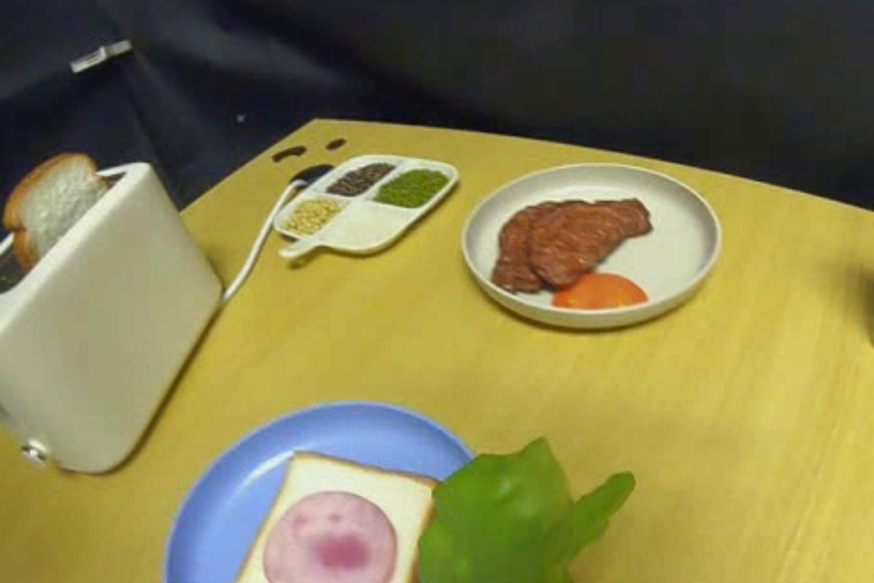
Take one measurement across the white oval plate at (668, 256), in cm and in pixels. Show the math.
True size ≈ 20.4 cm
Opposite edges: (464, 246), (719, 246)
Size in the image = 719 - 464 = 255 px
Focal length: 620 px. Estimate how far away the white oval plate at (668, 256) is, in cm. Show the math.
Distance = focal length × true size / size in the image = 620 × 20.4 / 255 = 49.6 cm
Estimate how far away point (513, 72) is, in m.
0.609
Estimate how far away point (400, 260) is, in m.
0.511
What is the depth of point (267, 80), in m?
0.773
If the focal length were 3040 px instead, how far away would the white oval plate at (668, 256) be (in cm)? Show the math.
Distance = focal length × true size / size in the image = 3040 × 20.4 / 255 = 243.2 cm
